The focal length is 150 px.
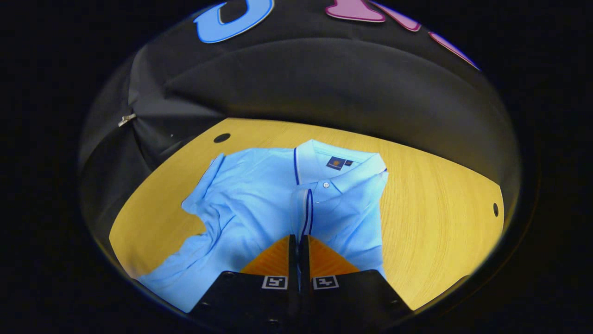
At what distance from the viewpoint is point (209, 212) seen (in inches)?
7.56

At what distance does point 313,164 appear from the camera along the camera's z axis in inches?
10.29

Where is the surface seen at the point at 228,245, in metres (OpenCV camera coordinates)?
(-0.090, 0.111, 0.157)

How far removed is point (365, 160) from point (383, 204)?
0.105m

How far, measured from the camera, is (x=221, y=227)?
7.01 inches

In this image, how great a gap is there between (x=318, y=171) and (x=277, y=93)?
231 mm

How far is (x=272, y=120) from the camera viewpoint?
405 millimetres

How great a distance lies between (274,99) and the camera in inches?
12.85

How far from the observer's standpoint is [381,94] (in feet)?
0.681

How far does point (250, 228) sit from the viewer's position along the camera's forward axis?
6.93 inches

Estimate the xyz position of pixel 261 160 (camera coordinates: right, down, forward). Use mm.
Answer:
(-69, -23, 284)

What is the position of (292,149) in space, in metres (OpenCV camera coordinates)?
(-0.009, -0.049, 0.297)

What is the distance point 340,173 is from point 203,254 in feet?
0.848

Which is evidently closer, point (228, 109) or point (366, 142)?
point (366, 142)

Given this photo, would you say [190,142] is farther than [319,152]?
Yes

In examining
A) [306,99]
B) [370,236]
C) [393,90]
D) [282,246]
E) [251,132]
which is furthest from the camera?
[251,132]

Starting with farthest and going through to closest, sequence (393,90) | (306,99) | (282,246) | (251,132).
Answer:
(251,132), (306,99), (393,90), (282,246)

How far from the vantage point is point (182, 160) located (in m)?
0.323

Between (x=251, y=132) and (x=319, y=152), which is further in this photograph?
(x=251, y=132)

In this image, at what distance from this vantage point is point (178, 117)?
0.408 m

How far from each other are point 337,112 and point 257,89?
20.7cm

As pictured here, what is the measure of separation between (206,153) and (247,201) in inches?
8.51

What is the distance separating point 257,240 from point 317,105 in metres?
0.312
